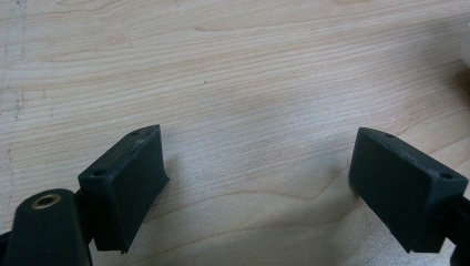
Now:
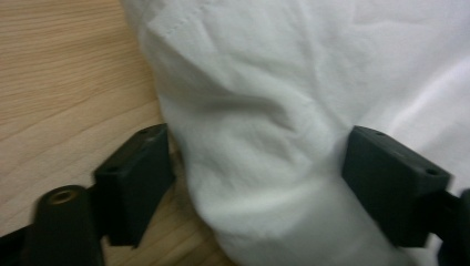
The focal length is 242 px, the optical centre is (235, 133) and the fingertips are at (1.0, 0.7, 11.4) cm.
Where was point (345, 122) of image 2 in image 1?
out of view
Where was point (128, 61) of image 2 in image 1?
[428, 91]
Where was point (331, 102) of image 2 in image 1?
out of view
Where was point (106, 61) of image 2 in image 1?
[407, 90]
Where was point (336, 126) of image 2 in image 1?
out of view
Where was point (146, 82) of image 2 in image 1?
[455, 114]
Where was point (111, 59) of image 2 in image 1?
[411, 88]
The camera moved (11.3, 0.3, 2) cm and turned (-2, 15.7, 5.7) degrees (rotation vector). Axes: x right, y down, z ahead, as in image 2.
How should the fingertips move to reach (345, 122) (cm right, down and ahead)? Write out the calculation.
Match in image 1: out of view, so can't triangulate
Depth by eye ~ 11.4 cm
Right of the camera = (x - centre x) * depth / focal length = (345 - 235) * 11.4 / 242 = 5.2 cm
Down from the camera = (y - centre y) * depth / focal length = (122 - 133) * 11.4 / 242 = -0.5 cm
From the fingertips = (right, down, depth) - fingertips = (5.2, -0.5, 11.4) - (1.0, 0.7, 11.4) = (4.2, -1.2, 0.0) cm
If I closed now, would that point be between the fingertips? maybe
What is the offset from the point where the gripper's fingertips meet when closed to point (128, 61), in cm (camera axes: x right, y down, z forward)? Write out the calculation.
Match in image 1: (428, 91)
Lens distortion: small
With the camera's turn undone = (428, 91) rotated by (2, -15.7, -5.7) degrees = (334, 76)
Disparity in x = 334 - 128 = 206 px
Pixels from centre = 334 - 235 = 99 px
Depth = (focal length * move right - pixels from centre * move ahead) / disparity = (242 * 11.3 - 99 * 2) / 206 = (2734.6 - 198) / 206 = 2536.6 / 206 = 12.3 cm
Right of the camera = (x - centre x) * depth / focal length = (128 - 235) * 12.3 / 242 = -5.4 cm
Down from the camera = (y - centre y) * depth / focal length = (61 - 133) * 12.3 / 242 = -3.7 cm
From the fingertips = (right, down, depth) - fingertips = (-5.4, -3.7, 12.3) - (1.0, 0.7, 11.4) = (-6.4, -4.4, 0.9) cm
If I closed now, would that point be between the fingertips? no
